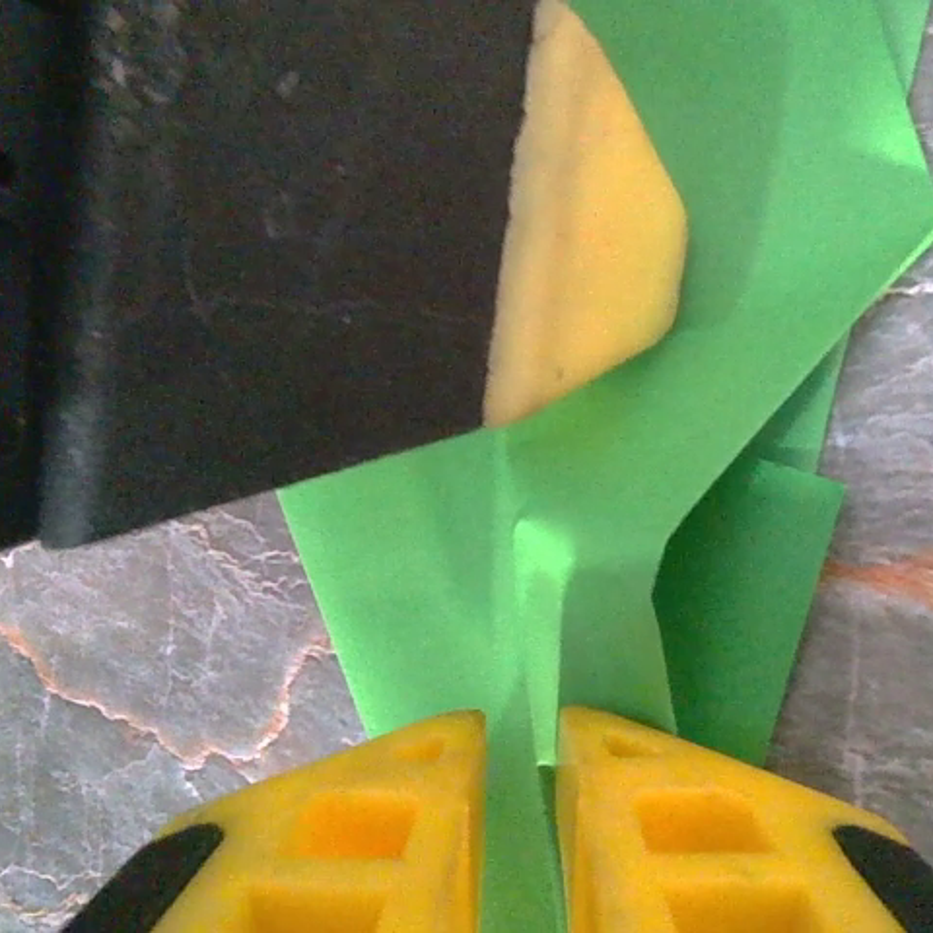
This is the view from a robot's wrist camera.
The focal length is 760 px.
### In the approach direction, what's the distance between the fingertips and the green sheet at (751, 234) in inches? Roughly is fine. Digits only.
1

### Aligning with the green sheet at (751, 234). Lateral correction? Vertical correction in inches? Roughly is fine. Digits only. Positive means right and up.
(+1, +2)

